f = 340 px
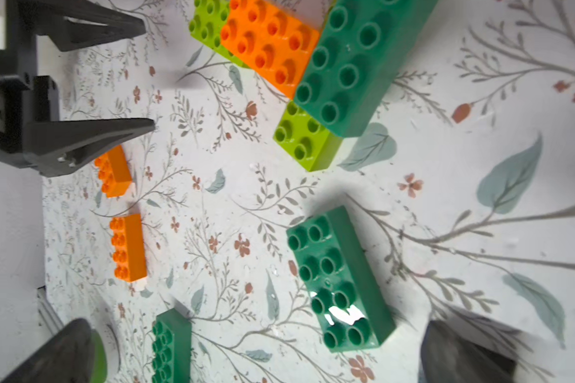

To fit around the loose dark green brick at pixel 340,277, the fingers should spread 3 cm.
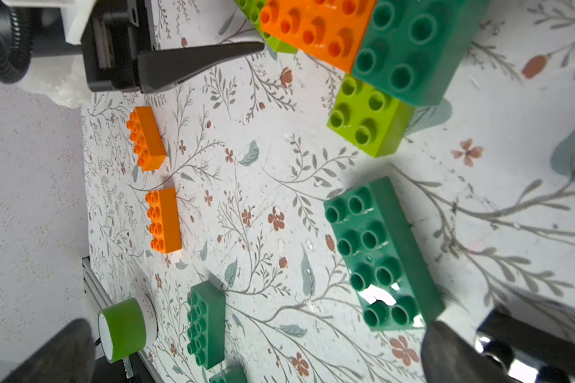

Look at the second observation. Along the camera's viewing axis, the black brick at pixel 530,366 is 12 cm out.
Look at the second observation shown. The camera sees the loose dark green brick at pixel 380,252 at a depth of 16 cm.
